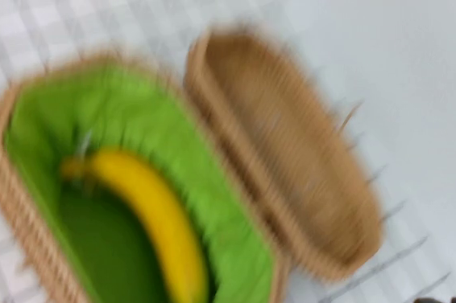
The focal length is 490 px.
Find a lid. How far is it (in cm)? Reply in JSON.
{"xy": [294, 169], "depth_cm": 55.5}
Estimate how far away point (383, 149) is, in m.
0.634
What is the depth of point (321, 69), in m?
0.654
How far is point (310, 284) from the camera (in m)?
0.537
